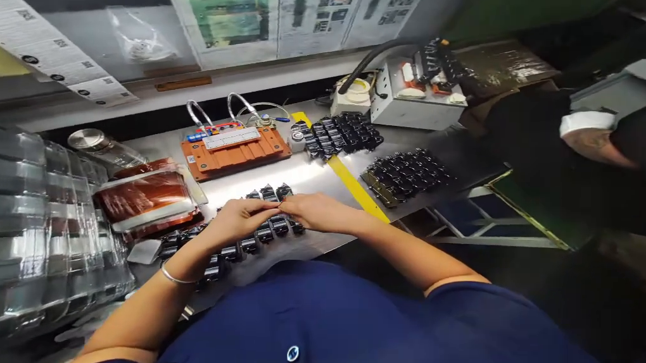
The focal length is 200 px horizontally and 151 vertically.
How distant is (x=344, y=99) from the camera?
2.309ft

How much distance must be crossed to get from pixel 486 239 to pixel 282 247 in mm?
908

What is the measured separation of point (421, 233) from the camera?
56.93 inches

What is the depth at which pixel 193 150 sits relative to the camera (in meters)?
0.550

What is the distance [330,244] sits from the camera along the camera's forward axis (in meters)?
0.621

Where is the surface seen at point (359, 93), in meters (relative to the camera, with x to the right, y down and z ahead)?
(0.132, -0.432, 0.729)

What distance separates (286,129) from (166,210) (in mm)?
512

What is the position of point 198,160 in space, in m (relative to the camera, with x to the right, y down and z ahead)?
(-0.370, -0.082, 0.543)

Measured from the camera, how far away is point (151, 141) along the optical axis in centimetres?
62.3

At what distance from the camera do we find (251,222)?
0.284 m

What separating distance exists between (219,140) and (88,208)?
37.8 centimetres

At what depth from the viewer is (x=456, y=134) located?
2.995 ft

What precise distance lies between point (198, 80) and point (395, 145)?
2.424 ft

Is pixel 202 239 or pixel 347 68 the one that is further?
pixel 347 68

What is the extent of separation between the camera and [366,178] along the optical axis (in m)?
0.719

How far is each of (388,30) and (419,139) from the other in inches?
20.21

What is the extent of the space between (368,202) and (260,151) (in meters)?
0.414

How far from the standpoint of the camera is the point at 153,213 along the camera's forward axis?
1.612 ft

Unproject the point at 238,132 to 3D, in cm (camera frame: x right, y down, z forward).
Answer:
(-26.4, -20.4, 58.0)
